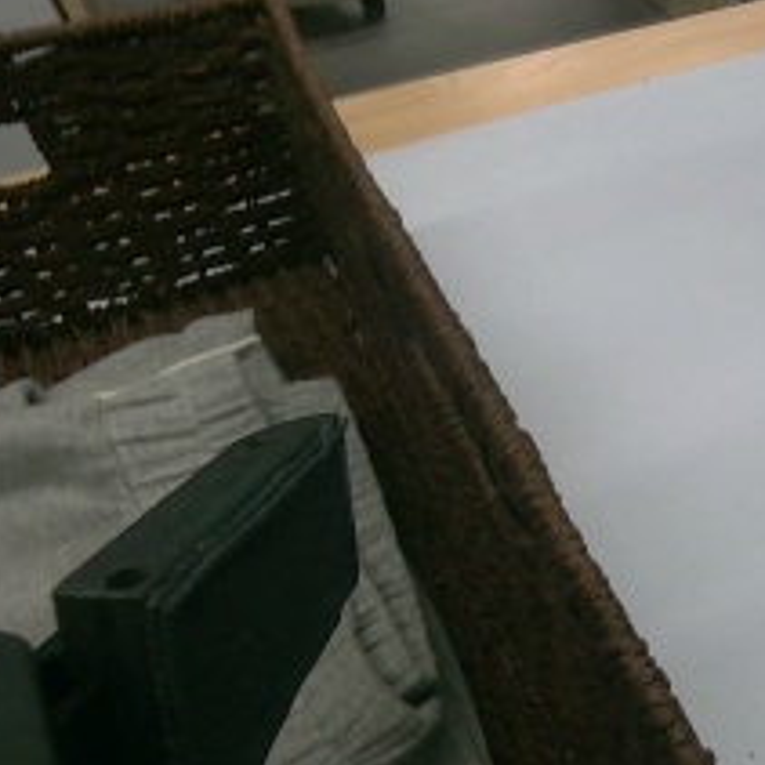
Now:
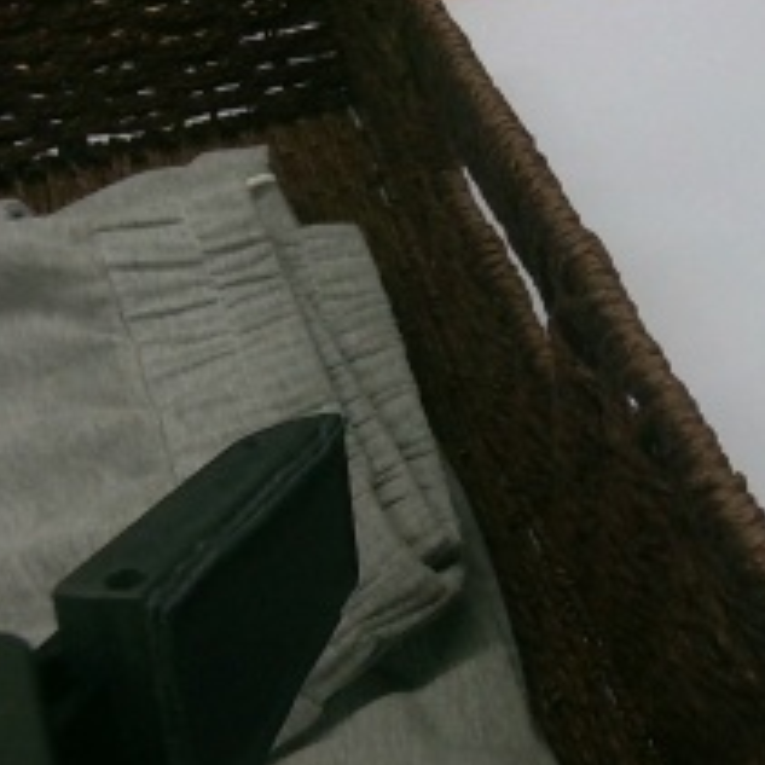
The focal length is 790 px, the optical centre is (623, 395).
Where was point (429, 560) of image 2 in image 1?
[408, 697]
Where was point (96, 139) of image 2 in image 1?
[96, 305]
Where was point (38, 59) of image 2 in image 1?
[45, 244]
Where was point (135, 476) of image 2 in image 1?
hidden
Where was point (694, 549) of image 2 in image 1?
[616, 698]
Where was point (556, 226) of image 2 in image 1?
[495, 427]
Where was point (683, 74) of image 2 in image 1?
[628, 203]
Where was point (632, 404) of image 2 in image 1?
[561, 578]
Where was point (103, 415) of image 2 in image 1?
hidden
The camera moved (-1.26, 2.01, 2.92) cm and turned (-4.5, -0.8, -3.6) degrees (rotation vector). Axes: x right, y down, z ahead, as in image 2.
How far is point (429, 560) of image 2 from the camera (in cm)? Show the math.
In image 1: (408, 697)
Lens distortion: small
Without the rotation = (408, 697) rotated by (4.5, 0.8, 3.6) degrees = (409, 614)
Disparity in y = 614 - 560 = 54 px
Pixels from centre = 614 - 395 = 219 px
Depth = (focal length * move down - pixels from centre * move ahead) / disparity = (790 * 2.01 - 219 * 2.92) / 54 = (1587.9 - 639.48) / 54 = 948.42 / 54 = 17.6 cm
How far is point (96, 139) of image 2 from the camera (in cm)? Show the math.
In image 1: (96, 305)
Lens distortion: small
Without the rotation = (96, 305) rotated by (4.5, 0.8, 3.6) degrees = (113, 210)
Disparity in y = 210 - 139 = 71 px
Pixels from centre = 210 - 395 = -185 px
Depth = (focal length * move down - pixels from centre * move ahead) / disparity = (790 * 2.01 - (-185) * 2.92) / 71 = (1587.9 - (-540.2)) / 71 = 2128.1 / 71 = 30.0 cm
